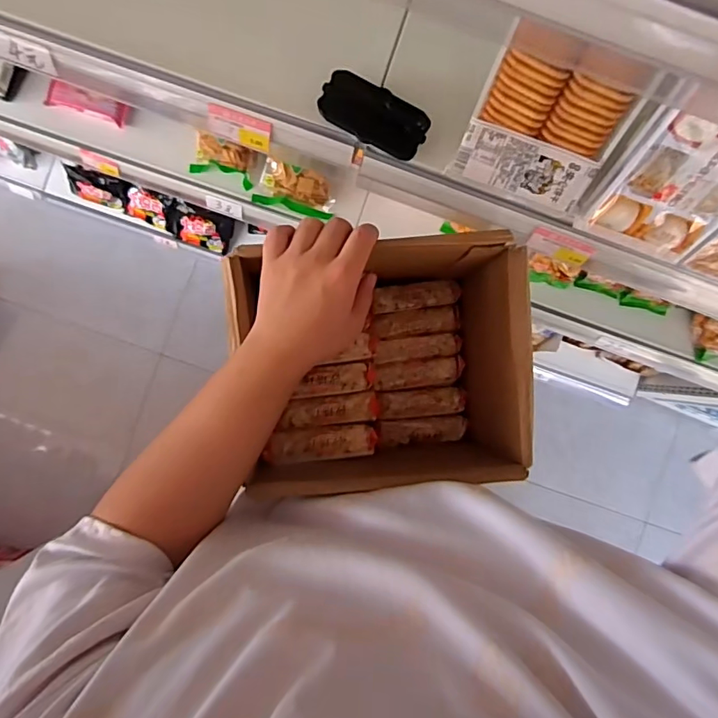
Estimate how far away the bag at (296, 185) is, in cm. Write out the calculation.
Edges: (259, 180), (332, 201)
Physical size ≈ 13.7 cm
Size in pixels = √((332 − 259)² + (201 − 180)²) = 76 px
Focal length ≈ 500 px
Distance from the camera = focal length × physical size / size in pixels = 500 × 13.7 / 76 = 90.1 cm
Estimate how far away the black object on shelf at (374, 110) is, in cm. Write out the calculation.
Edges: (323, 85), (422, 144)
Physical size ≈ 11.9 cm
Size in pixels = √((422 − 323)² + (144 − 85)²) = 115 px
Distance from the camera = focal length × physical size / size in pixels = 500 × 11.9 / 115 = 51.7 cm
